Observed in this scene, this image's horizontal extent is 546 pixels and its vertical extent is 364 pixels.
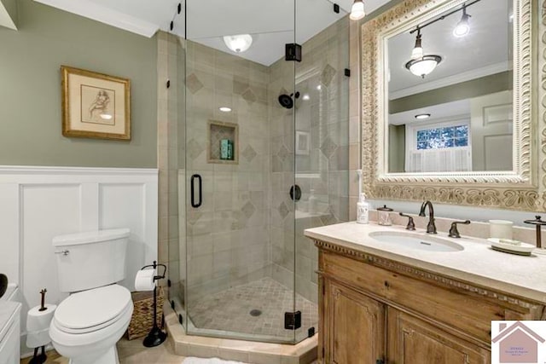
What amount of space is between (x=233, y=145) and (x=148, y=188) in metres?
0.88

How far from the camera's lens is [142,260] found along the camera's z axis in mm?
2102

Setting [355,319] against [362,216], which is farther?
[362,216]

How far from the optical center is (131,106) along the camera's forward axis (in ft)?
6.78

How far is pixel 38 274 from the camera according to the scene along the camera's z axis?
1.70 meters

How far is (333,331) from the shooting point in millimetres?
1330

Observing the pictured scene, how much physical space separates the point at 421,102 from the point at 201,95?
5.96ft

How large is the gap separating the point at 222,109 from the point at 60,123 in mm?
1261

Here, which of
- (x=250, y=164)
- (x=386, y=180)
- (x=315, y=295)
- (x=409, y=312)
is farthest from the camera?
(x=250, y=164)

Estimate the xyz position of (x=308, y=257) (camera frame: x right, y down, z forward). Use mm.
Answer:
(319, 683, 2191)

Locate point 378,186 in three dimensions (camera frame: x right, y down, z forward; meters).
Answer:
(0.73, 0.03, 1.69)

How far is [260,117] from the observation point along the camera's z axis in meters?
2.57

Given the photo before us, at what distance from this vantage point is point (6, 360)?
1.11 metres

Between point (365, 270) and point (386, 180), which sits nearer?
point (365, 270)

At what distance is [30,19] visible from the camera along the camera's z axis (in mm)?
1686

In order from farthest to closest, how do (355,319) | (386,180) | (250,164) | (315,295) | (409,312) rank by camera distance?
(250,164)
(315,295)
(386,180)
(355,319)
(409,312)

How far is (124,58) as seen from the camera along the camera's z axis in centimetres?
204

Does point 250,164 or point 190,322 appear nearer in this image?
point 190,322

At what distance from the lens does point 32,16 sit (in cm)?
170

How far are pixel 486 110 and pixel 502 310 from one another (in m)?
0.97

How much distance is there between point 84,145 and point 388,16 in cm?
238

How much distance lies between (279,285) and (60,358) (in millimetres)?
1710

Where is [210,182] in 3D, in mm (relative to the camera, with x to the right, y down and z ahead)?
(-605, 8, 2350)
